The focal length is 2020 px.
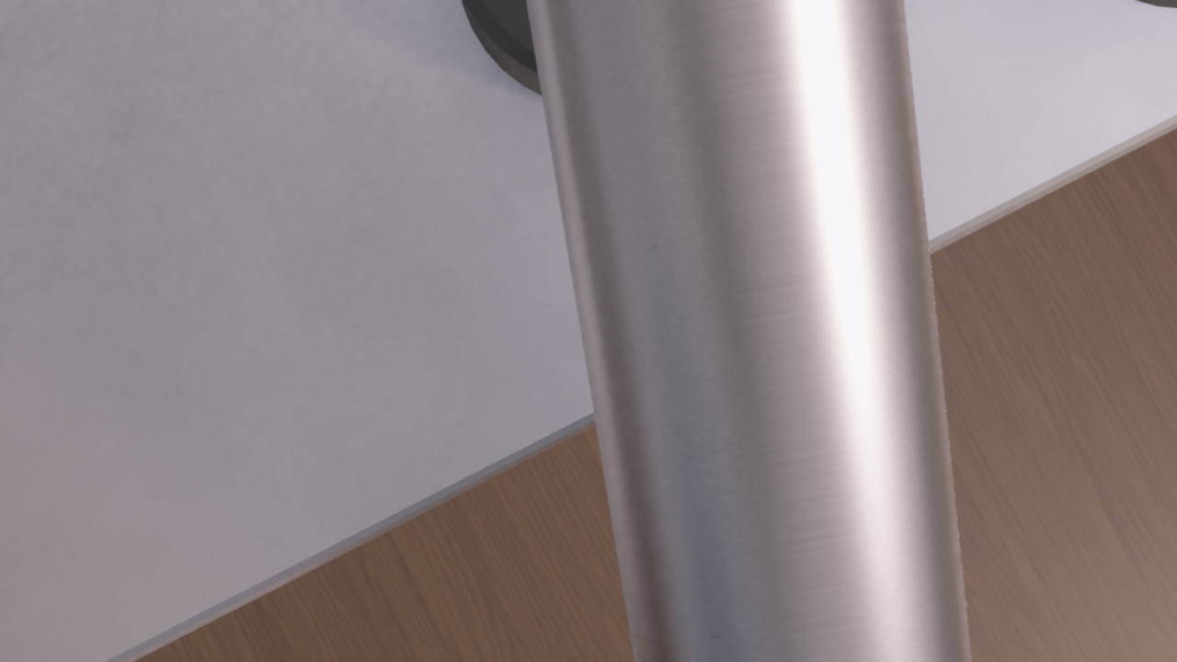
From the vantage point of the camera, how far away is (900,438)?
27.8cm

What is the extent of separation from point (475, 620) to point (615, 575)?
0.108 m

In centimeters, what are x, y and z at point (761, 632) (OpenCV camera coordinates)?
(2.4, 4.2, 28.2)

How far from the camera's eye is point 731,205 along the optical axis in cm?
26.1

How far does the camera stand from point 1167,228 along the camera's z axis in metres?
1.515

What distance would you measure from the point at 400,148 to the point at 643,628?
0.314 m

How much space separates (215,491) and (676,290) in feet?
1.107

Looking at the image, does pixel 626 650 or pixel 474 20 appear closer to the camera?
pixel 474 20

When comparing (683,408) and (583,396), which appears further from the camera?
(583,396)

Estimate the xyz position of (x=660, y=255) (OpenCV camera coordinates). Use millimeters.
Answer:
(10, -10, 266)

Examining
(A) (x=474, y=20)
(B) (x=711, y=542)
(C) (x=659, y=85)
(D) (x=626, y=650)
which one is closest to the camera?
(C) (x=659, y=85)

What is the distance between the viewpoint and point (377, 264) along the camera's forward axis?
58.6 centimetres

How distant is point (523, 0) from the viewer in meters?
0.559

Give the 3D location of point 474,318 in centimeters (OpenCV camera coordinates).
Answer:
(-3.3, -0.4, 58.4)

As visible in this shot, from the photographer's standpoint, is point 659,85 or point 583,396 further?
point 583,396

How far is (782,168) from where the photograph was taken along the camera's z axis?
26.0 centimetres

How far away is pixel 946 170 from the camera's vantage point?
0.589 meters

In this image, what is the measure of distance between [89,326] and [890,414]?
36.0cm

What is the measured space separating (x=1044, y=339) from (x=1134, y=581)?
19.0cm

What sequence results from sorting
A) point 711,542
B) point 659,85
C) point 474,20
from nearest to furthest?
1. point 659,85
2. point 711,542
3. point 474,20

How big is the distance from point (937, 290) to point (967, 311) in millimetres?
27

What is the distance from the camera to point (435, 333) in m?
0.584

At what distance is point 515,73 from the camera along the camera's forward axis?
0.578 meters
